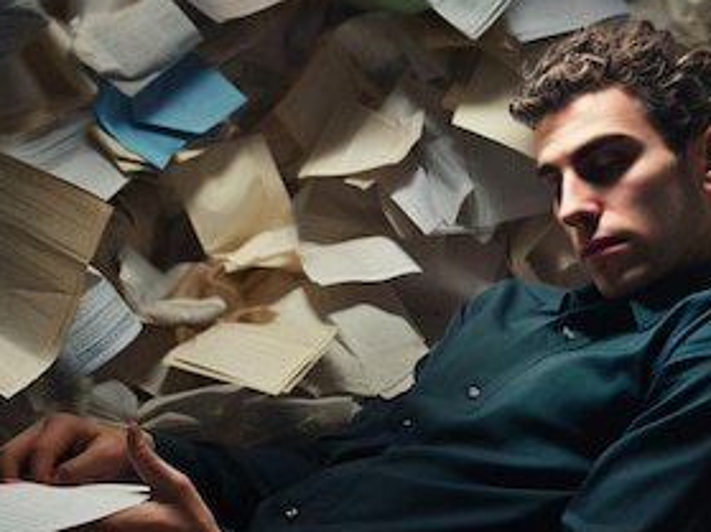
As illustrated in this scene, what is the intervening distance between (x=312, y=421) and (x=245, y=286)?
0.25m

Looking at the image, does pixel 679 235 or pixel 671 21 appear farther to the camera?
pixel 671 21

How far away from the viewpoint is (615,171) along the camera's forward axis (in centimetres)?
136

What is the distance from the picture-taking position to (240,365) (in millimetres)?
1484

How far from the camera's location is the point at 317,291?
164 centimetres

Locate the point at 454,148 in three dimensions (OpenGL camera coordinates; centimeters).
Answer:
(13, 15, -169)

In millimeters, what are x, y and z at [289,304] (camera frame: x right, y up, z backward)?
(-80, -47, -1630)

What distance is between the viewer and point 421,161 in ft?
5.58

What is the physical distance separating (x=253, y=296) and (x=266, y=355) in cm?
18

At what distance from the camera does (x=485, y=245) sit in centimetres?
170

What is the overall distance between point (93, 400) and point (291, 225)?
0.35 metres

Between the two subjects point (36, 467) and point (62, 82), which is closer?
point (36, 467)

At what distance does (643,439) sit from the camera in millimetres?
1052

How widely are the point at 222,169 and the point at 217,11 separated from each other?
20 centimetres

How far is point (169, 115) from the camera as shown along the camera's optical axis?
65.2 inches

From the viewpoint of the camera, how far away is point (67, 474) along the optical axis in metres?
1.25

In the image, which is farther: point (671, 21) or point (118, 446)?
point (671, 21)

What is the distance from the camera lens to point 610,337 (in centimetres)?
132

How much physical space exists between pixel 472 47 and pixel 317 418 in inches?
21.2

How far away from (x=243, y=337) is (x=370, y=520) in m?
0.41

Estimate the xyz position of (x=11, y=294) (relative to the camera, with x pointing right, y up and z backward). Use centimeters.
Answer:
(-37, -3, -148)
